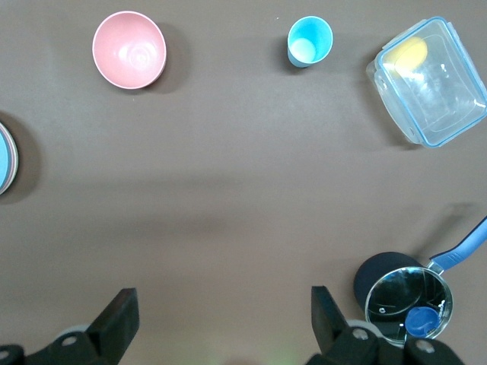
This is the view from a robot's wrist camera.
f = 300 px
> Could you tell me the width of the pink bowl?
a) 230 mm
b) 134 mm
b)
